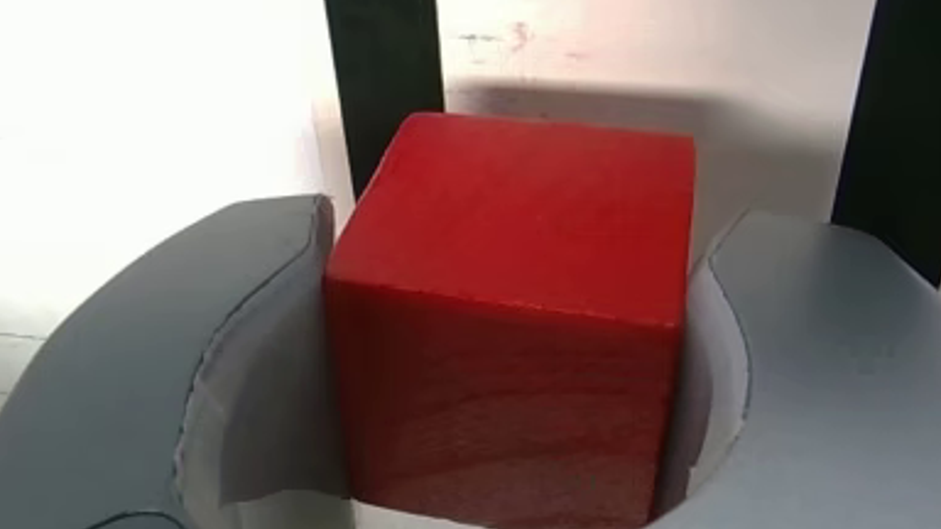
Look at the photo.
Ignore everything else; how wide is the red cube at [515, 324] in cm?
3.8
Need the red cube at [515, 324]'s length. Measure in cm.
5.3
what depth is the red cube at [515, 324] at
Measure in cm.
10.2
